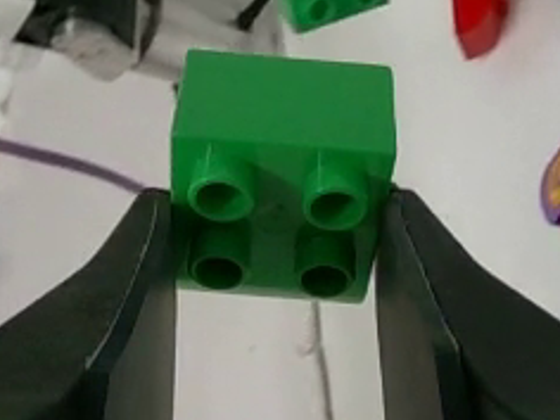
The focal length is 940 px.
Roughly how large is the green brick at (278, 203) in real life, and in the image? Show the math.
True size ≈ 3.6 cm
Edge pixels: (271, 292), (290, 61)
Size in the image = √((290 − 271)² + (292 − 61)²) = 232 px
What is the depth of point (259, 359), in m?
0.552
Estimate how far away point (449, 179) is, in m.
0.469
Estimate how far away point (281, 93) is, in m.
0.136
